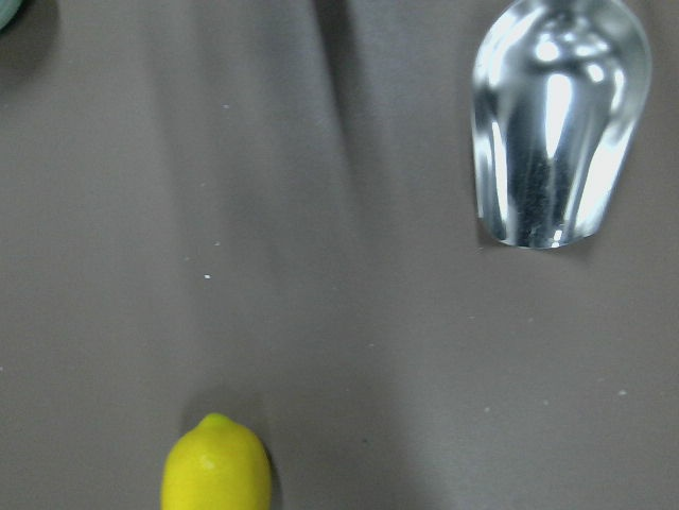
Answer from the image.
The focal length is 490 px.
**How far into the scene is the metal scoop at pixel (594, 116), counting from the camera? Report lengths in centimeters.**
25.5 centimetres.

